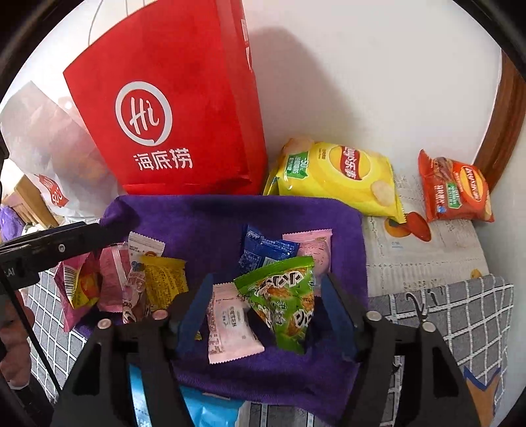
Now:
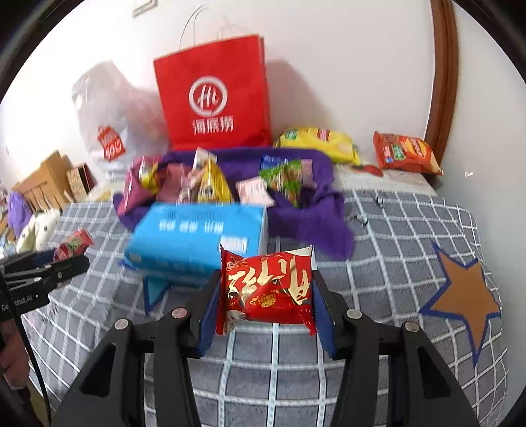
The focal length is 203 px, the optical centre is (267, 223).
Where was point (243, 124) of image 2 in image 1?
[205, 157]
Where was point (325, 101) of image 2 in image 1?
[353, 99]
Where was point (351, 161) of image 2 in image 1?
[392, 216]
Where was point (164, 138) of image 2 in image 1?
[112, 175]
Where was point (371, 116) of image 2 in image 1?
[419, 127]
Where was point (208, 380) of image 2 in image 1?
out of view
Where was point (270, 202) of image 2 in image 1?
[254, 348]
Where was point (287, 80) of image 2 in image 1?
[289, 62]
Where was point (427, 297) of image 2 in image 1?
out of view
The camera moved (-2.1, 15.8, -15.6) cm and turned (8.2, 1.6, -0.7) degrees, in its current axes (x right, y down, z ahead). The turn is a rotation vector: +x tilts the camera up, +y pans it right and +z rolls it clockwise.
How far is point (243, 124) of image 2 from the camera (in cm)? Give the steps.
Match in image 1: (205, 157)
Lens distortion: too large to triangulate
Depth by eye ≈ 37.0 cm
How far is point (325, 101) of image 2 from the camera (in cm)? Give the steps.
Match in image 1: (353, 99)
Lens distortion: too large to triangulate
Depth by eye ≈ 42.2 cm
